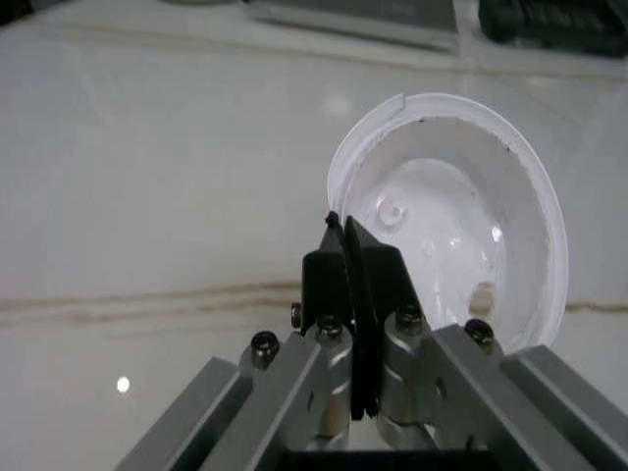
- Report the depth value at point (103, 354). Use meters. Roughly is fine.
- 0.17 m.
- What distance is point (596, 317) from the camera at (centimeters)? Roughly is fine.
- 20 cm.
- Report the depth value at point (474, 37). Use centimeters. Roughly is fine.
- 48 cm.
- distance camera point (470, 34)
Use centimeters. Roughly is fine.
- 48 cm.
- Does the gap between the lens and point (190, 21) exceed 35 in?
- No.
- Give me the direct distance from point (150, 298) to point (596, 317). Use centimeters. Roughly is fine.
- 28 cm.
